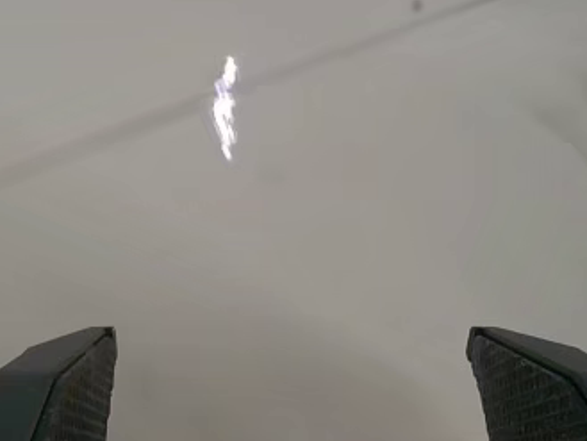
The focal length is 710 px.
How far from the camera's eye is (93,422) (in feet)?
0.28

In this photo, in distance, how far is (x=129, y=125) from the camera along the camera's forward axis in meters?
0.20

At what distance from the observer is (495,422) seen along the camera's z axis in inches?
3.80

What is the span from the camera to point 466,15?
0.27 m
